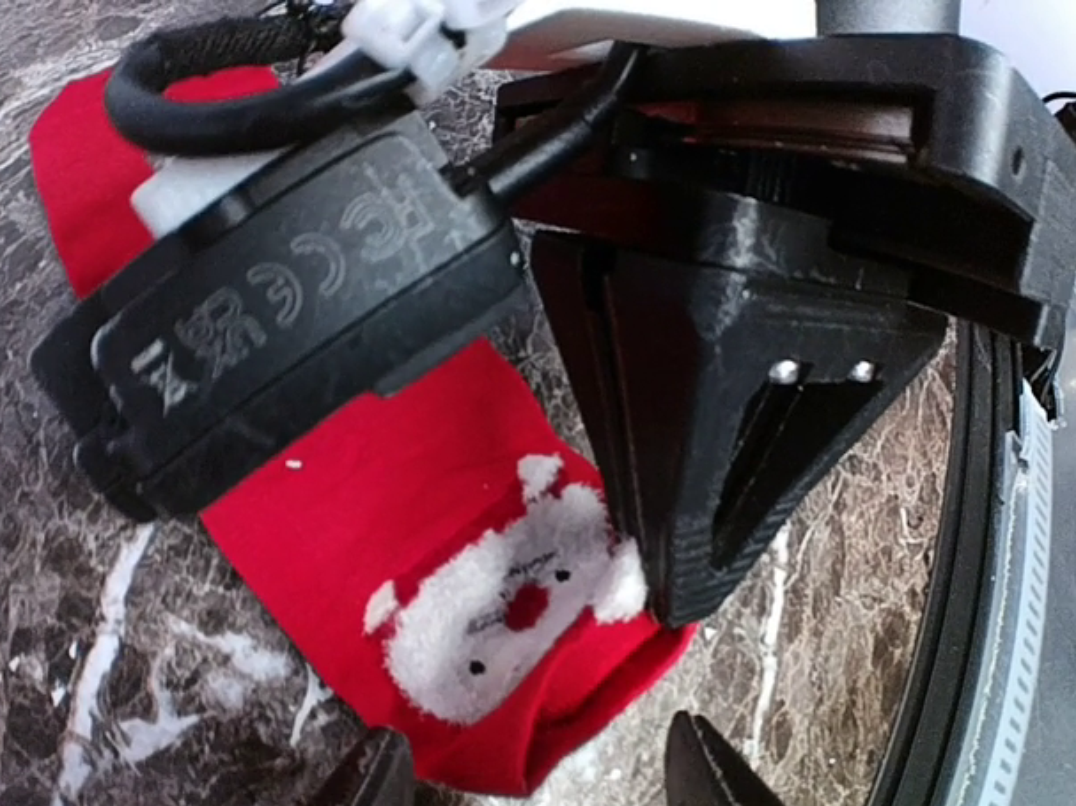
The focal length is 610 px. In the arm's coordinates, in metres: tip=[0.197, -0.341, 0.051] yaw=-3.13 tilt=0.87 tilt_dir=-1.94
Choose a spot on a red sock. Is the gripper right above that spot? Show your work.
Red sock: at (382, 496)
Going straight down, the gripper lands at: (522, 739)
Gap right in the image ≈ -0.021 m
Gap up in the image ≈ 0.048 m
Image right, in the arm's axes = (cos(yaw), sin(yaw)) = (cos(-3.13), sin(-3.13)) = (-1.000, -0.012)
Image up, in the arm's axes = (-sin(yaw), cos(yaw)) = (0.012, -1.000)
Move = gap right × image right + gap up × image up = -0.021 × (-1.000, -0.012) + 0.048 × (0.012, -1.000) = (0.022, -0.048) m
Target = tip + move = (0.197, -0.341) + (0.022, -0.048) = (0.219, -0.389) m
Length of the move = √(0.022² + (-0.048)²) = 0.053 m
Lined up (within 0.02 m)? 0.053 ≥ 0.02, so no
